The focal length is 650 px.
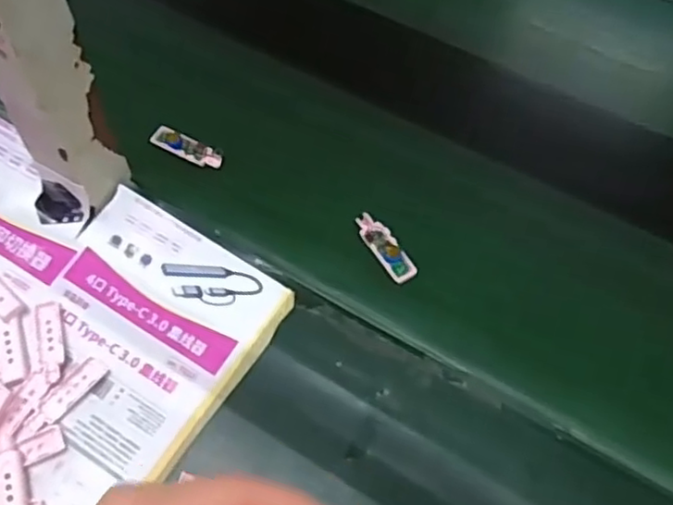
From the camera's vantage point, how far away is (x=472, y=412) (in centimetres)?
37.9

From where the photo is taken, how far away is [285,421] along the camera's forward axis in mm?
373

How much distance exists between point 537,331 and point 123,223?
27.9cm

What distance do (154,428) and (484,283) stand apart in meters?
0.232

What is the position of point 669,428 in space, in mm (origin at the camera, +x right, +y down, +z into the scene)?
(204, 109, 411)

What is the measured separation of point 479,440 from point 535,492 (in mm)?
40

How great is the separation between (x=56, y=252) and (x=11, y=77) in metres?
0.131

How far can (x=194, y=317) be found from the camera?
1.308 feet

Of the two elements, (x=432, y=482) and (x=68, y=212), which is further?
(x=68, y=212)

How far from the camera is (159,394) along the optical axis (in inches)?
14.83

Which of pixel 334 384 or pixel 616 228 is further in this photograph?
pixel 616 228

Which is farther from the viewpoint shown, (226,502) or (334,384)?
(334,384)

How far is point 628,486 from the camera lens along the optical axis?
0.365m

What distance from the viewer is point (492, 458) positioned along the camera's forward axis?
0.369m

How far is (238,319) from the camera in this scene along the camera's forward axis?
400 mm

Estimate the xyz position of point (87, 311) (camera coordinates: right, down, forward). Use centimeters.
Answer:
(-15.6, 3.7, 39.7)

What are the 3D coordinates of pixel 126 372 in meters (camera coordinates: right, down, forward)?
(-0.127, 0.072, 0.382)

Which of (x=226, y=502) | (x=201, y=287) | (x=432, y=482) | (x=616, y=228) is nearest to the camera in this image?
(x=226, y=502)

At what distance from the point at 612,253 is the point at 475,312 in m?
0.101

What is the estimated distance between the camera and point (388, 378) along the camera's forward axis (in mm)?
386

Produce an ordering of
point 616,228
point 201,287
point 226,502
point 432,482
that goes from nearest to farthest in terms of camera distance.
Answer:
point 226,502, point 432,482, point 201,287, point 616,228

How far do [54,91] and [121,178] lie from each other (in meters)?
0.096

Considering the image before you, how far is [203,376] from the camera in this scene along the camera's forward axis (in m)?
0.382
